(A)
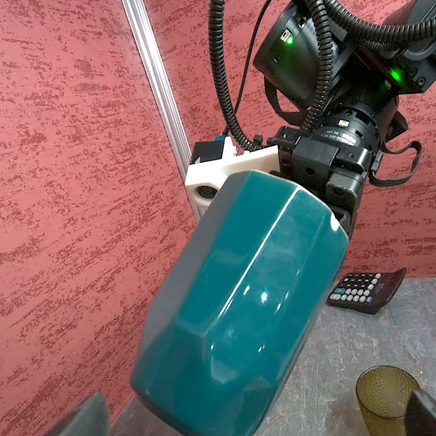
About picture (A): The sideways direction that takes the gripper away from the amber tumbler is left.
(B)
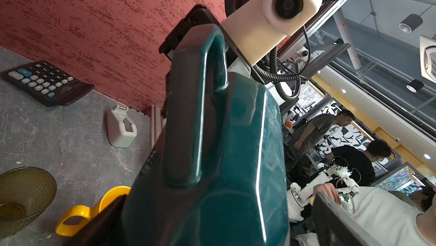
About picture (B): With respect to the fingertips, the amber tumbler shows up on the left side of the frame.
